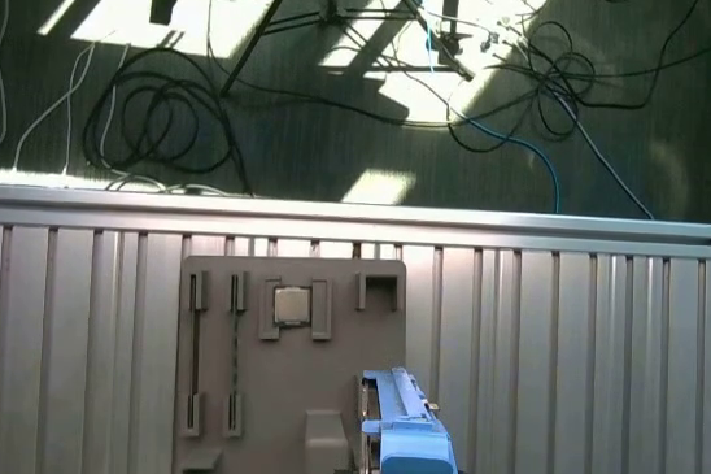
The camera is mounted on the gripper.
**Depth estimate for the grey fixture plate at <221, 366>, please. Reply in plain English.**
Roughly 468 mm from the viewpoint.

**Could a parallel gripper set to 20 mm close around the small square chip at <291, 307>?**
nope

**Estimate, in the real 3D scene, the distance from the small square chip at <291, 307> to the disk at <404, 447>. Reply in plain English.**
About 357 mm, straight-line.

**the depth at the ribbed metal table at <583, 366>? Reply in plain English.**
Depth: 515 mm.

